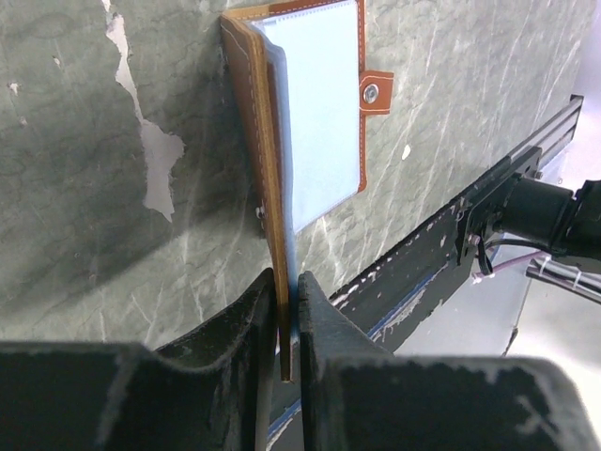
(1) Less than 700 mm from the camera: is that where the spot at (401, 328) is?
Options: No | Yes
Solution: Yes
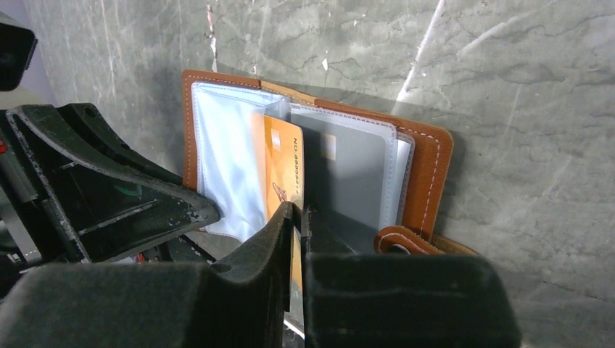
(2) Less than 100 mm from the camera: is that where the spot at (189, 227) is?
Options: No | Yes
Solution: No
